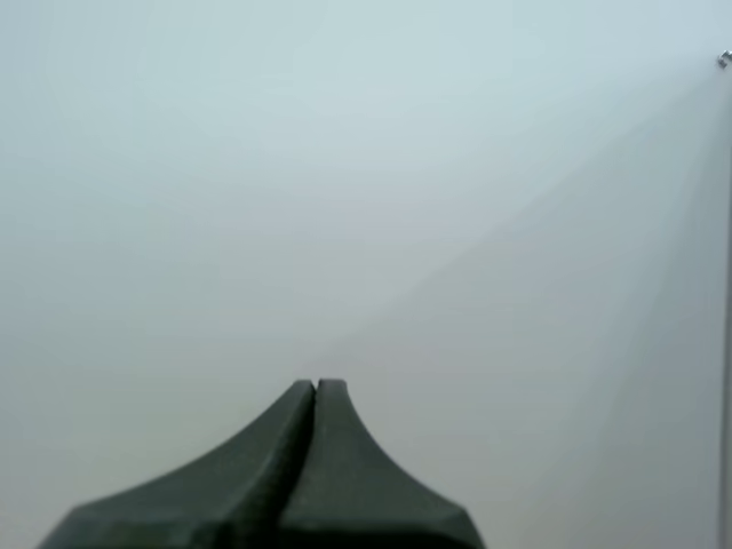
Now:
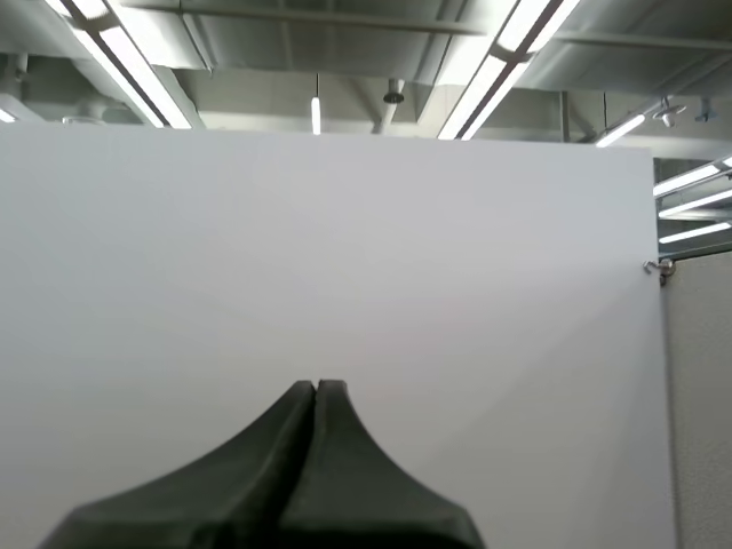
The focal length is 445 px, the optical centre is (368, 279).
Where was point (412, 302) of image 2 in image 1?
[455, 98]
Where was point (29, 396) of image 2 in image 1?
[76, 177]
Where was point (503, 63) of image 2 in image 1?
out of view
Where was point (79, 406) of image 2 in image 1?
[123, 189]
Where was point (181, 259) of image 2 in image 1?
[219, 45]
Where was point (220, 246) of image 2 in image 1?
[258, 33]
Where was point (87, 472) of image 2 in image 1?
[132, 253]
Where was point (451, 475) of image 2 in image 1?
[489, 275]
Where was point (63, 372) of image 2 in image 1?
[107, 155]
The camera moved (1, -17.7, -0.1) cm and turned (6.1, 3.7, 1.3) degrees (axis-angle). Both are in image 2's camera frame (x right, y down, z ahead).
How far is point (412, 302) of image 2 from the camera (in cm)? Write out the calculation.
Match in image 1: (455, 98)
Lens distortion: small
Corrected for the turn = (455, 98) rotated by (-6.1, -3.7, -1.3) degrees = (419, 151)
Parallax in y = 151 - 302 = -151 px
Pixels from centre = 151 - 279 = -128 px
Depth = (focal length · move down - pixels from centre · move ahead) / parallax = (445 · (-17.7) - (-128) · (-0.1)) / (-151) = (-7876.5 - 12.8) / (-151) = -7889.3 / (-151) = 52.2 cm
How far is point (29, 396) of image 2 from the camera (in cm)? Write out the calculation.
Match in image 1: (76, 177)
Lens distortion: small
Corrected for the turn = (76, 177) rotated by (-6.1, -3.7, -1.3) degrees = (37, 229)
Parallax in y = 229 - 396 = -167 px
Pixels from centre = 229 - 279 = -50 px
Depth = (focal length · move down - pixels from centre · move ahead) / parallax = (445 · (-17.7) - (-50) · (-0.1)) / (-167) = (-7876.5 - 5) / (-167) = -7881.5 / (-167) = 47.2 cm
